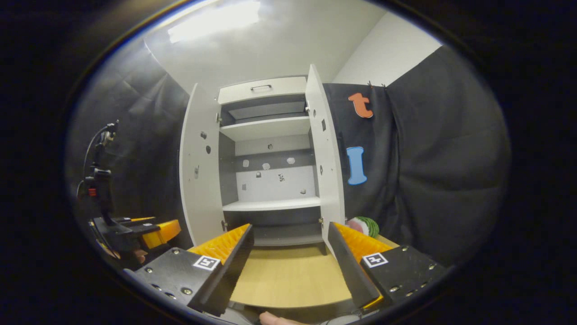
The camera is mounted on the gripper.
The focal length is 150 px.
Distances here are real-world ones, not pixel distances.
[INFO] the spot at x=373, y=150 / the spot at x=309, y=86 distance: 744 mm
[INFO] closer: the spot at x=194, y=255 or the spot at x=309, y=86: the spot at x=194, y=255
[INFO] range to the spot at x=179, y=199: 788 mm
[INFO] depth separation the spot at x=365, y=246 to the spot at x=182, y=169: 283 mm
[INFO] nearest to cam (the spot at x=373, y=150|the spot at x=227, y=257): the spot at x=227, y=257
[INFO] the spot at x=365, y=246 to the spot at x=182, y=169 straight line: 502 mm
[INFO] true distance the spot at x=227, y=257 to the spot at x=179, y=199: 1050 mm
